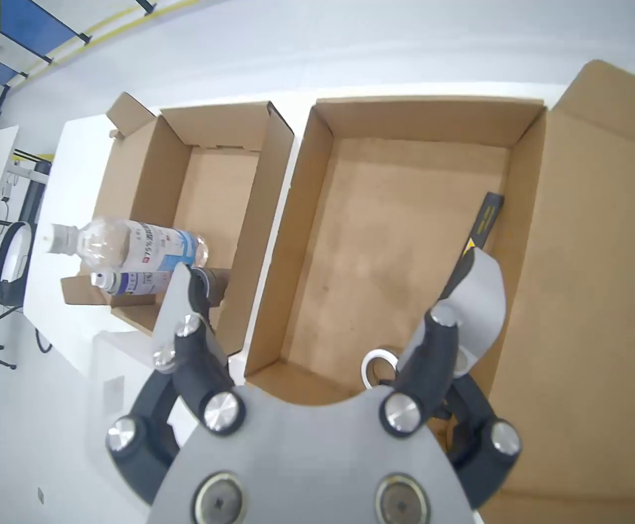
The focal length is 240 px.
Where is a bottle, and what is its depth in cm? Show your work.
Location: (126, 246)
Edge pixels: (124, 220), (124, 272)
Apparent span = 272 - 220 = 52 px
True span ~ 6.0 cm
Distance = focal length * true span / apparent span = 240 * 6.0 / 52 = 27.7 cm
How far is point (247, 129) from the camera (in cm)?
31.6
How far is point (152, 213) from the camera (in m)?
0.380
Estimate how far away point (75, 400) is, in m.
0.483
